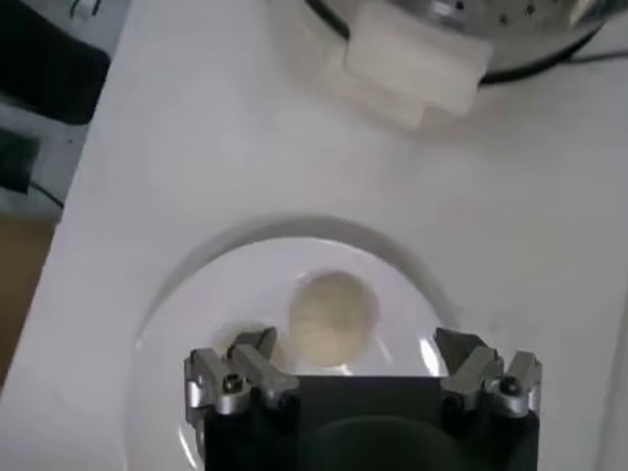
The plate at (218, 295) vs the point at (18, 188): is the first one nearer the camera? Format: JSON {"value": true}
